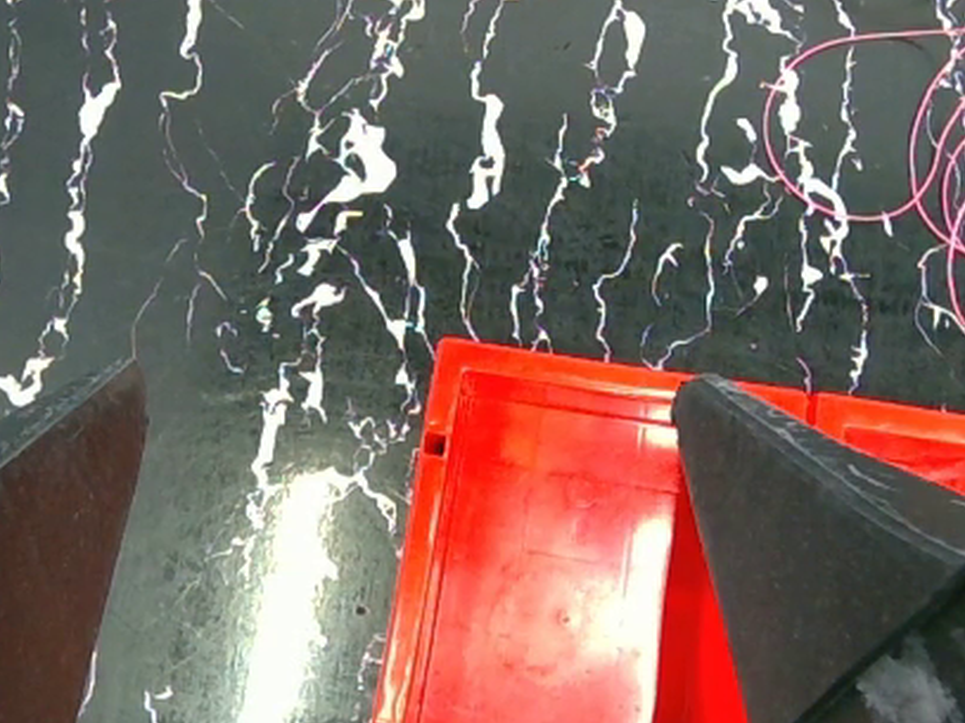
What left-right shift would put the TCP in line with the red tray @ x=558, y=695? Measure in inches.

2.0 in to the right, roughly.

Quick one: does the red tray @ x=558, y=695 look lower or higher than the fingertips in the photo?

In the photo, the red tray @ x=558, y=695 appears lower than the fingertips.

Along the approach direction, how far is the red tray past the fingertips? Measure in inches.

Still 0.9 in.

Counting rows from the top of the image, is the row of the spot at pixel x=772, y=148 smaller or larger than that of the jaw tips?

The row number is smaller for the spot at pixel x=772, y=148.

